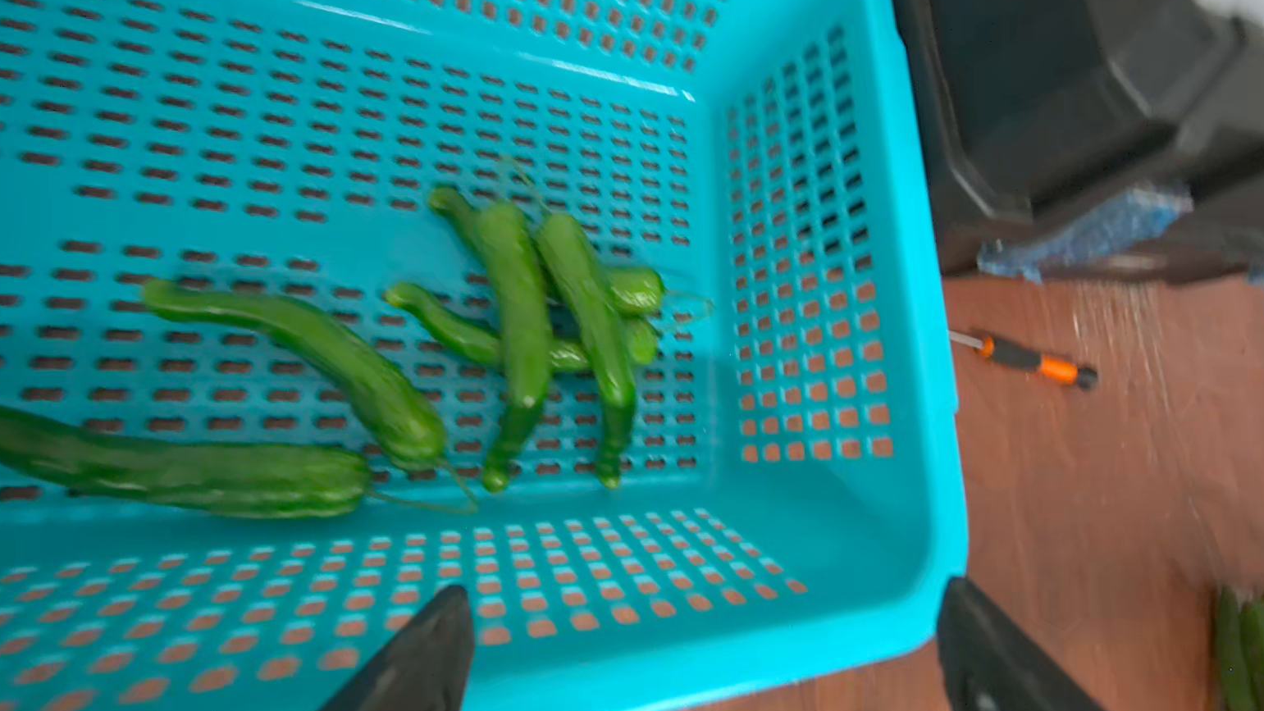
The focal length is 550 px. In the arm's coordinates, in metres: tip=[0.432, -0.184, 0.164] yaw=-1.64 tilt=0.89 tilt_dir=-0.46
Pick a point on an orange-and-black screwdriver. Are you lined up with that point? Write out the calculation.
Orange-and-black screwdriver: at (993, 347)
Going straight down, the gripper lands at: (586, 538)
Offset right in the image ≈ 0.251 m
Offset up in the image ≈ 0.089 m
Image right, in the arm's axes = (cos(yaw), sin(yaw)) = (cos(-1.64), sin(-1.64)) = (-0.069, -0.998)
Image up, in the arm's axes = (-sin(yaw), cos(yaw)) = (0.998, -0.069)
Move = offset right * image right + offset up * image up = 0.251 * (-0.069, -0.998) + 0.089 * (0.998, -0.069) = (0.072, -0.257) m
New position = tip + move = (0.432, -0.184) + (0.072, -0.257) = (0.504, -0.441) m
Distance to move = sqrt(0.072^2 + (-0.257)^2) = 0.267 m
Lined up (within 0.02 m)? 0.267 >= 0.02, so no
